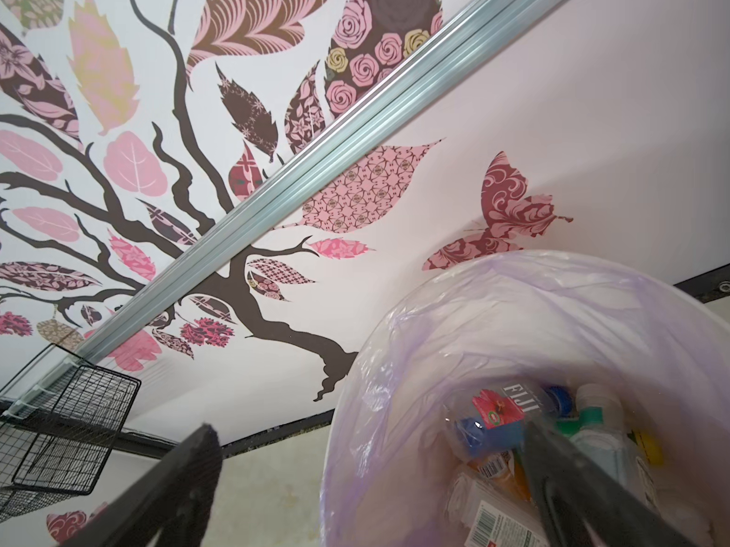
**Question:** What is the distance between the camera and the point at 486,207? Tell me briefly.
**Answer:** Around 14.3 inches.

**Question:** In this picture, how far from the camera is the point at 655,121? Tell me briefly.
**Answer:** About 11.5 inches from the camera.

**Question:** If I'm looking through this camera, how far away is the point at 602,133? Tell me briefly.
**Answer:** About 11.8 inches from the camera.

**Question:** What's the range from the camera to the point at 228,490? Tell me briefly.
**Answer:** The depth is 29.6 inches.

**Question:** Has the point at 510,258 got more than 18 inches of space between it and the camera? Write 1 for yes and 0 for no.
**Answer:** 0

